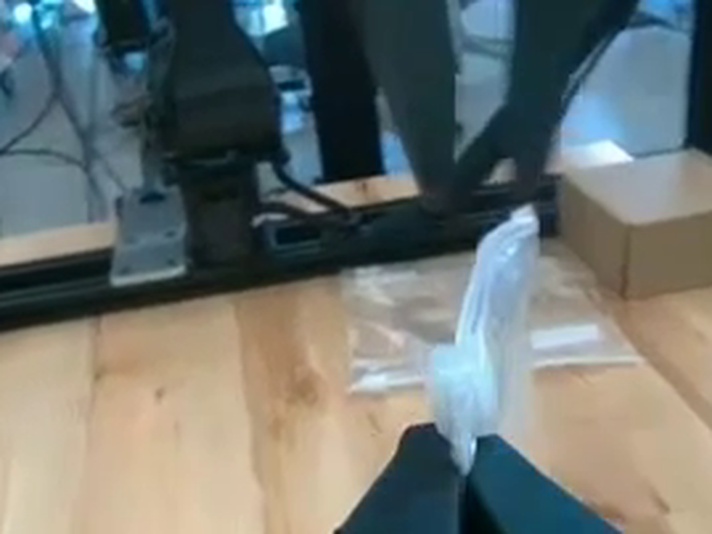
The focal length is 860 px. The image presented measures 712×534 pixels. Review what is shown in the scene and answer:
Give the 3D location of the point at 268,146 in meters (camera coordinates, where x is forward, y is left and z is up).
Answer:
(0.576, 0.057, 0.079)

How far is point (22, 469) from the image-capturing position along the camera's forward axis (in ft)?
1.449

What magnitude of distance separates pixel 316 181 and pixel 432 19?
86.7cm

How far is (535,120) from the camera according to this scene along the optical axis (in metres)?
0.130

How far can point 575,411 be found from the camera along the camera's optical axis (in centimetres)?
43.8

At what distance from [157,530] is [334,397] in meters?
0.124

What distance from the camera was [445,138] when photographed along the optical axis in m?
0.129

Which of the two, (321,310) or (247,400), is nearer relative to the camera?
(247,400)

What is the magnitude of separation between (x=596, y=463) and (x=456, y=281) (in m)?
0.204

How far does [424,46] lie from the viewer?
0.131 m

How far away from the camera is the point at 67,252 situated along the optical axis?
2.134 ft

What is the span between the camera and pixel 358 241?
609 mm

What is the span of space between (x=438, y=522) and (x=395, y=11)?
3.31 inches

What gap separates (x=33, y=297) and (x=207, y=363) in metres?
0.156

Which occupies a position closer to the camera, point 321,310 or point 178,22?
point 178,22

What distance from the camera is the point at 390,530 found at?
0.243ft

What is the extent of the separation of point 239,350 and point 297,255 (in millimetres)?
101

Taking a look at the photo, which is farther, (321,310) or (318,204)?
(318,204)

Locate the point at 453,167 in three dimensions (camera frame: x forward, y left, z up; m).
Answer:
(0.129, -0.015, 0.015)

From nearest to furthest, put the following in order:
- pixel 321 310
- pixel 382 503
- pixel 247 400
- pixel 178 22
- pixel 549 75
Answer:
pixel 382 503 → pixel 549 75 → pixel 247 400 → pixel 178 22 → pixel 321 310

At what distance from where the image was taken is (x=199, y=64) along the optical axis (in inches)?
20.97

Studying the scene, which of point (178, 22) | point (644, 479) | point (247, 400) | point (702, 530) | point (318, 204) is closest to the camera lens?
point (702, 530)

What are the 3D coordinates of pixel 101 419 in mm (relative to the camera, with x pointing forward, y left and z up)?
(477, 142, -85)
